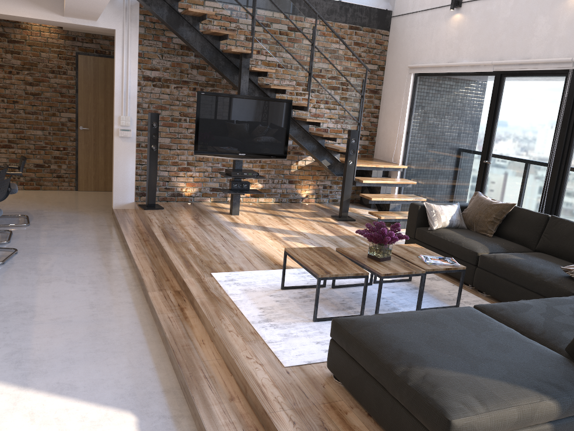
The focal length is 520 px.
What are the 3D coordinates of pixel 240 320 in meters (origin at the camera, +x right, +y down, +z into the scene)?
(-0.32, 0.72, 3.55)

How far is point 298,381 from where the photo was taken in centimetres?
284

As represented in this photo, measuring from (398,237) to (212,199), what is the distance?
392 cm

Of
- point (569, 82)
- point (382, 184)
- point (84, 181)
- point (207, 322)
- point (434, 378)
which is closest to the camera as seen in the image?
point (434, 378)

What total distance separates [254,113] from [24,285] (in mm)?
3261

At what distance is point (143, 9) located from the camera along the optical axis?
6455mm

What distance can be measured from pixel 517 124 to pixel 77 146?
633 cm

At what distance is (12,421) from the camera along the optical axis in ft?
8.53

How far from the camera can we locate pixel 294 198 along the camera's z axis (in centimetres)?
789

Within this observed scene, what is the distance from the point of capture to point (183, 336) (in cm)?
346

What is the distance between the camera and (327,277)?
11.7 ft

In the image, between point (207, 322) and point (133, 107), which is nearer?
point (207, 322)

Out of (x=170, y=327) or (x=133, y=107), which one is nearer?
(x=170, y=327)

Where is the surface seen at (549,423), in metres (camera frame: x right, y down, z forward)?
(1.16, 0.92, 2.27)

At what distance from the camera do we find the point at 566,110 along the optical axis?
16.9ft

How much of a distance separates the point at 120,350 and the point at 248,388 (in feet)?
3.61

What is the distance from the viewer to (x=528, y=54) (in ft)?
18.1

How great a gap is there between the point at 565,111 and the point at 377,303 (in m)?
3.05

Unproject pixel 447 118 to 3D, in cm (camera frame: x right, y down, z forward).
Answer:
(210, -127, 680)

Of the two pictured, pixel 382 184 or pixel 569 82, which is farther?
pixel 382 184

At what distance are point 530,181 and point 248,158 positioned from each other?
10.7 ft

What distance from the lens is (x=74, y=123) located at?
317 inches

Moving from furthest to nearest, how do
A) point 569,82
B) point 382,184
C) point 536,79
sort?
point 382,184, point 536,79, point 569,82
